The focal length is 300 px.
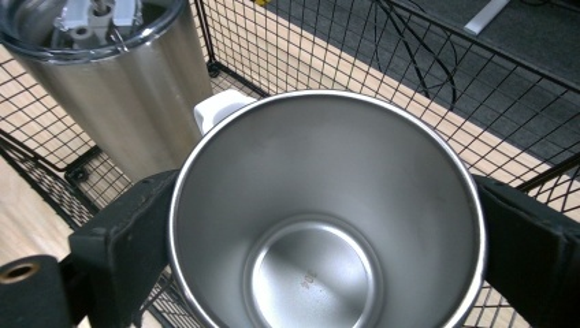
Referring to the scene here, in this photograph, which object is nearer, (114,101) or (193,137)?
(114,101)

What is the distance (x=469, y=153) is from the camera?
32.3cm

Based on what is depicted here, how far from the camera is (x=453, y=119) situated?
344 mm

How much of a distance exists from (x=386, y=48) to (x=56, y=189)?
1.365m

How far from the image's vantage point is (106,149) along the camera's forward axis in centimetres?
18.7

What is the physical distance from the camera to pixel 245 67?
36.6cm

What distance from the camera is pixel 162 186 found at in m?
0.076

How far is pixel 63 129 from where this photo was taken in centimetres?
31.3

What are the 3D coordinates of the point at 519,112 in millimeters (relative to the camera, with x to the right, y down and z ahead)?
(913, -203, 1173)

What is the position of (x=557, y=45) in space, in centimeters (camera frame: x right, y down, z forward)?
(125.5, -55.3, 138.6)

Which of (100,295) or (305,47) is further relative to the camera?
(305,47)

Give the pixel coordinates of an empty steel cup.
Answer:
(322,211)

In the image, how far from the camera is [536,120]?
116.4cm

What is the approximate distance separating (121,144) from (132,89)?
4.6cm

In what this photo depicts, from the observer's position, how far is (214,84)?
1.149 feet

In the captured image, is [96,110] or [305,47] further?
[305,47]

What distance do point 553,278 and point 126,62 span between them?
0.161m

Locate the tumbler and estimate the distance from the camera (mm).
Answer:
[108, 75], 133 mm

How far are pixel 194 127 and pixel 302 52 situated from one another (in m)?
0.243
